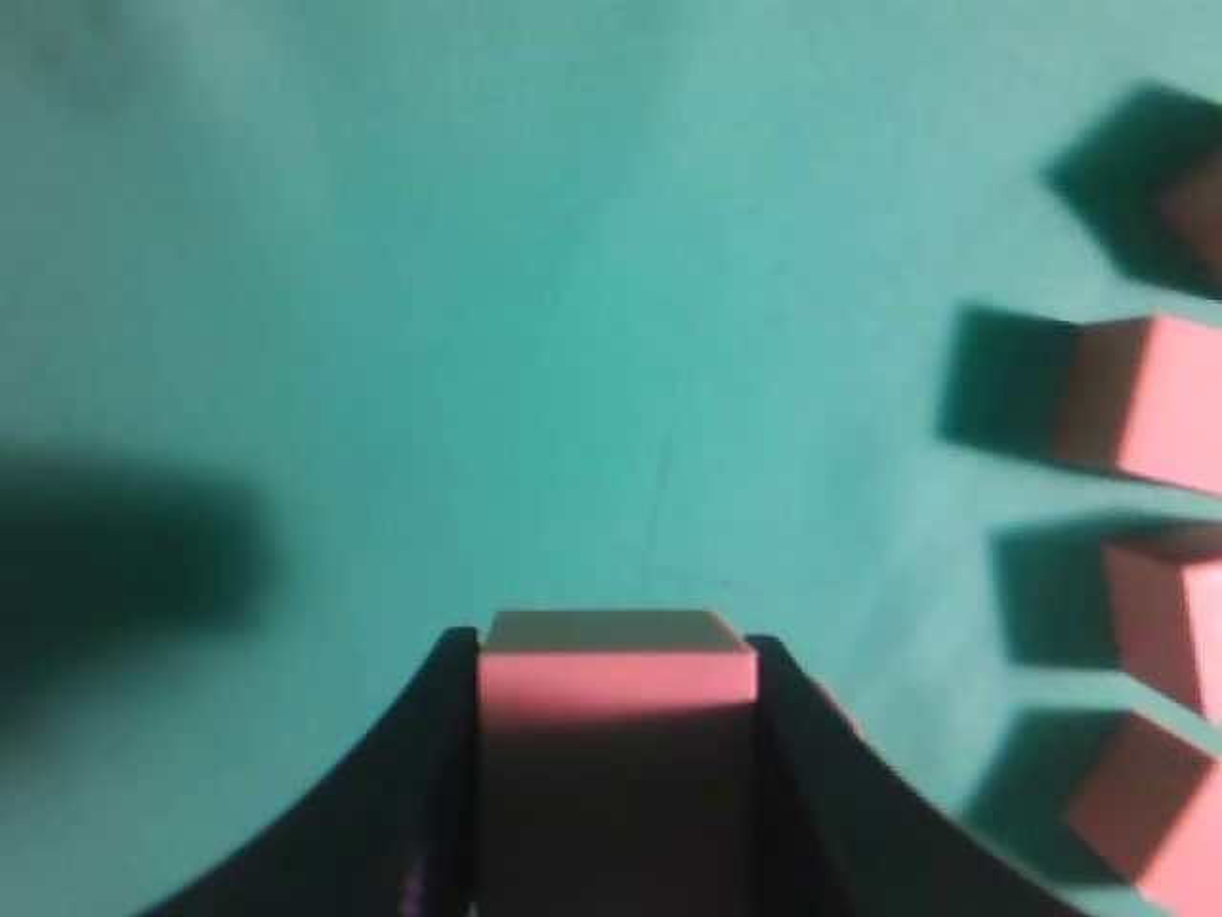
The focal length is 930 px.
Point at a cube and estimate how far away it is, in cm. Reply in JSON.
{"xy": [617, 715], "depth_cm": 10.3}
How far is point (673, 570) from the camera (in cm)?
20.5
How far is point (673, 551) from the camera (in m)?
0.20
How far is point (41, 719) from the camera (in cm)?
20.0
